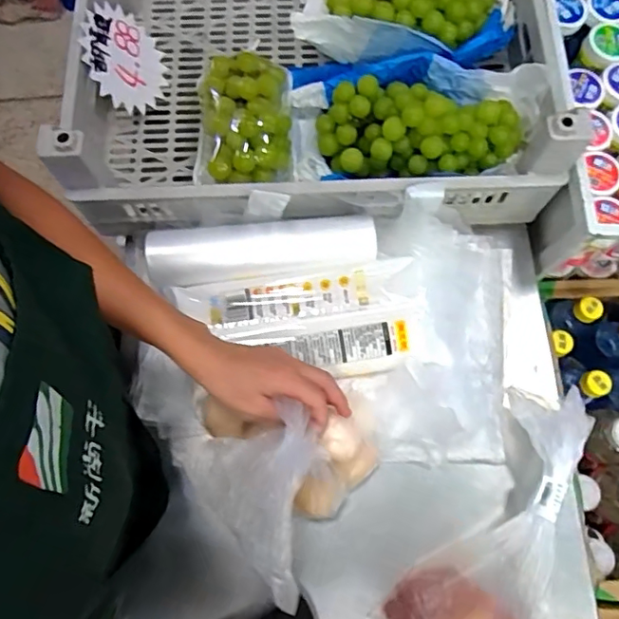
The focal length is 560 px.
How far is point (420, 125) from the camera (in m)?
0.606
